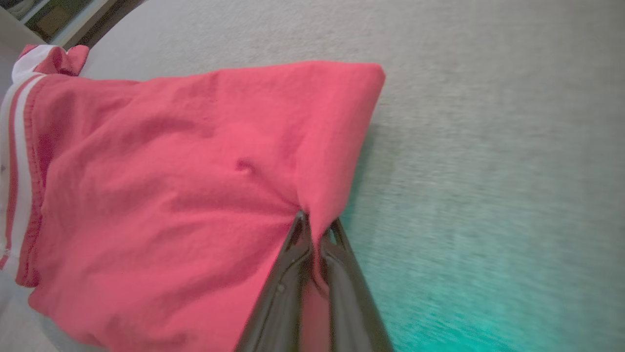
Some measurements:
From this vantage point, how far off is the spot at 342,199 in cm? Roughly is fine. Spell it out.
Nine centimetres
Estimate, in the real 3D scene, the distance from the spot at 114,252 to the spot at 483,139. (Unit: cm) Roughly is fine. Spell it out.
Eighteen centimetres
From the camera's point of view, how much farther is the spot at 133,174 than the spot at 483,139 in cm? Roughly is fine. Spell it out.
Two centimetres
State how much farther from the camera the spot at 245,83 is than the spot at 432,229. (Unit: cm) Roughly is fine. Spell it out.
Three centimetres
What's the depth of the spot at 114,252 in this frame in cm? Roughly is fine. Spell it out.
Twelve centimetres
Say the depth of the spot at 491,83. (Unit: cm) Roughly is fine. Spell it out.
Eleven centimetres
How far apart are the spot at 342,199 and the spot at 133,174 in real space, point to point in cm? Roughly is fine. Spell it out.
Eleven centimetres
